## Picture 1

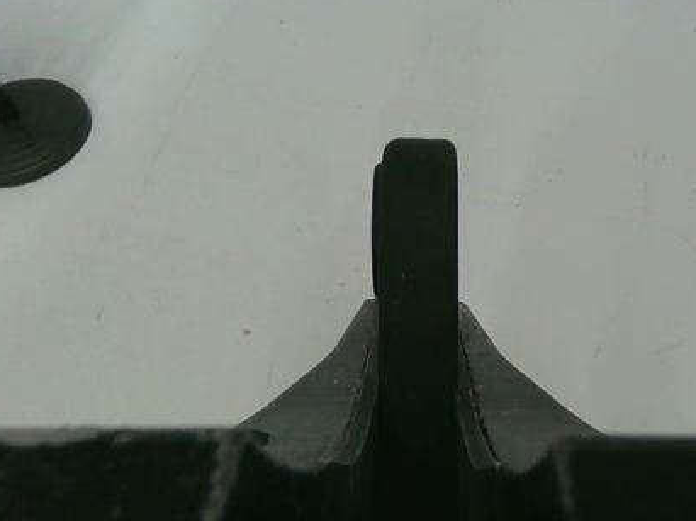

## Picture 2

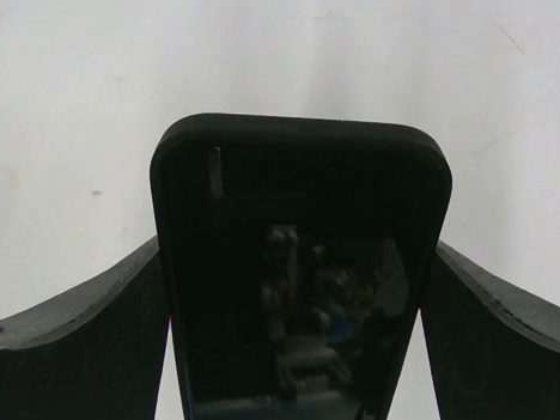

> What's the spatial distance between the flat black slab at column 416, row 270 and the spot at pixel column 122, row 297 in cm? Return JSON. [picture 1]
{"answer_cm": 41.3}
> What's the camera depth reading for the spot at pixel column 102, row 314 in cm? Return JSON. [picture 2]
{"answer_cm": 9.0}
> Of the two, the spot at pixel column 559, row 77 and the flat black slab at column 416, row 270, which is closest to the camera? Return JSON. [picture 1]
{"answer": "flat black slab at column 416, row 270"}
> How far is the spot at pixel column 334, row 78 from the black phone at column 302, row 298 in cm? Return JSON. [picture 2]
{"answer_cm": 23.3}
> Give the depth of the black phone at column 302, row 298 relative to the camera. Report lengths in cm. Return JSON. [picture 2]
{"answer_cm": 13.7}
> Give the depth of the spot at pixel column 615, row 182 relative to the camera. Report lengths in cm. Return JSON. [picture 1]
{"answer_cm": 48.3}
